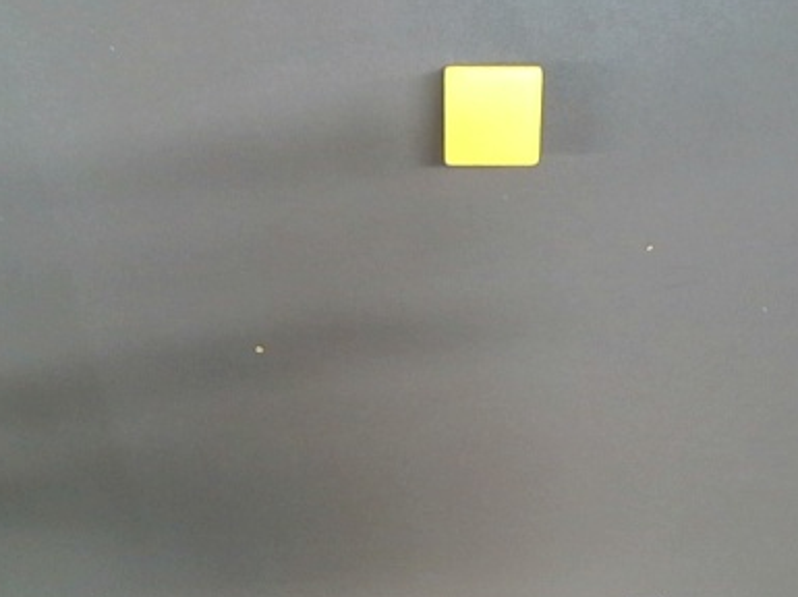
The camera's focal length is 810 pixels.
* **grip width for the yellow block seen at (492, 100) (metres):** 0.048
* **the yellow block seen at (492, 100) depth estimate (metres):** 0.404
